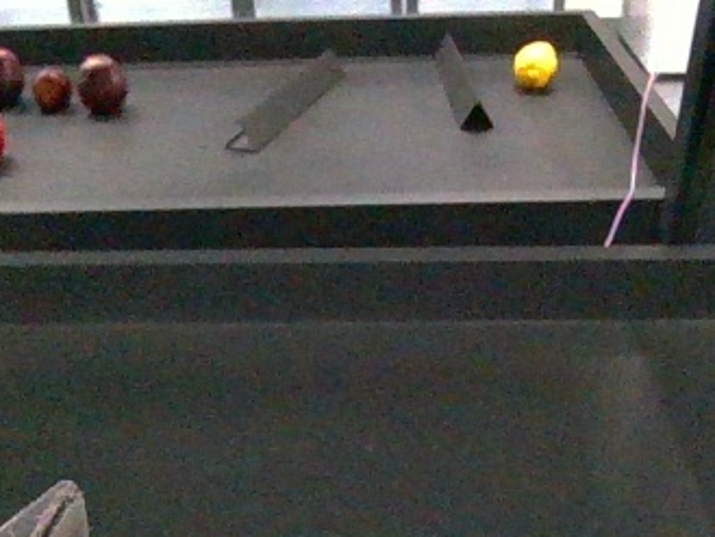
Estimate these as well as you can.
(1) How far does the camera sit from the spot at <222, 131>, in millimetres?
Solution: 1285
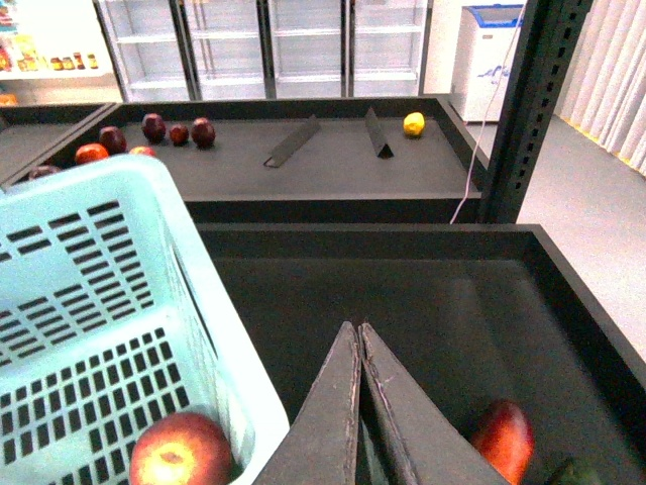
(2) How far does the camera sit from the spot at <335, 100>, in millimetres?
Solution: 1431
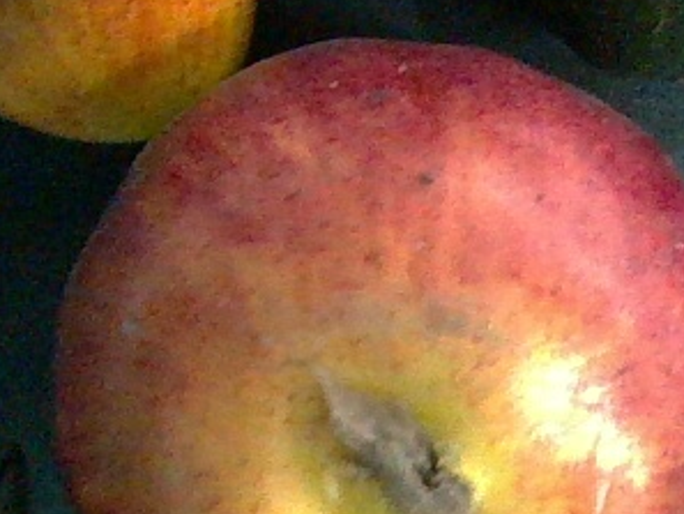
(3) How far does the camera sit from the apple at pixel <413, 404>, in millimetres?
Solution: 74
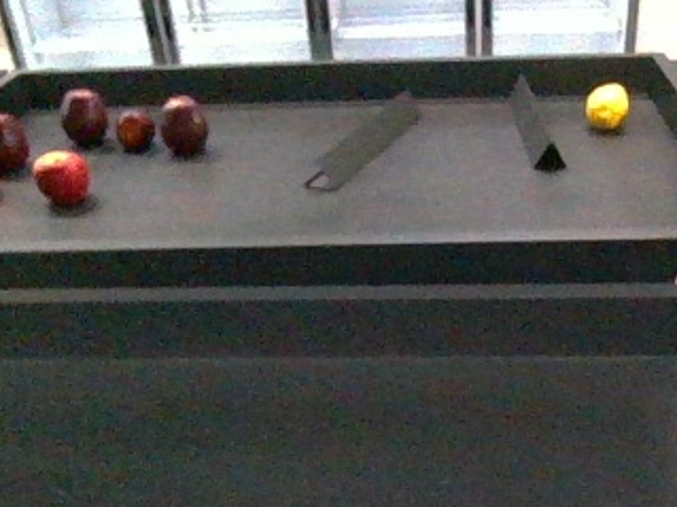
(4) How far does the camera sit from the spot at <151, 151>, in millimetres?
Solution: 1425
